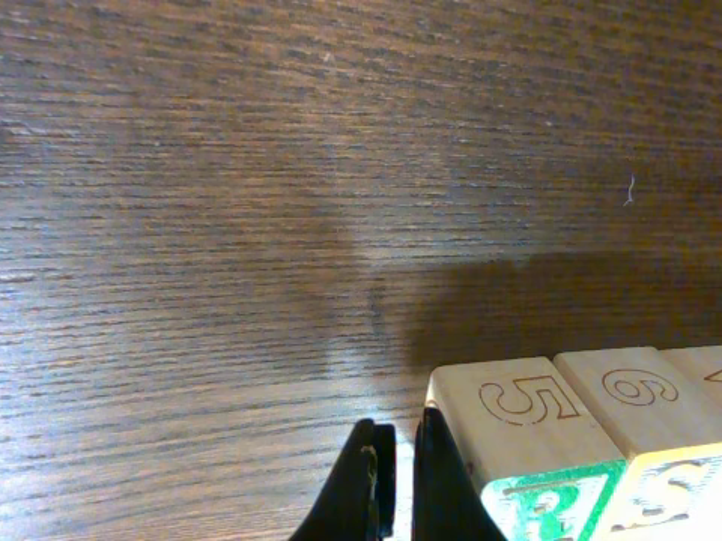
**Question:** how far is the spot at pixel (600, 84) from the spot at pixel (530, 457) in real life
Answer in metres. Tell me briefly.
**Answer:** Around 0.068 metres, point to point.

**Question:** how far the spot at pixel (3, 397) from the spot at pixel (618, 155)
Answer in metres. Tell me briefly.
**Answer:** Around 0.125 metres, point to point.

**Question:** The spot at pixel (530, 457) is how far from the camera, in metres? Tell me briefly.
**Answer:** 0.087 metres.

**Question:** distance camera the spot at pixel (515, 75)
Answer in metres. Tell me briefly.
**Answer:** Roughly 0.081 metres from the viewpoint.

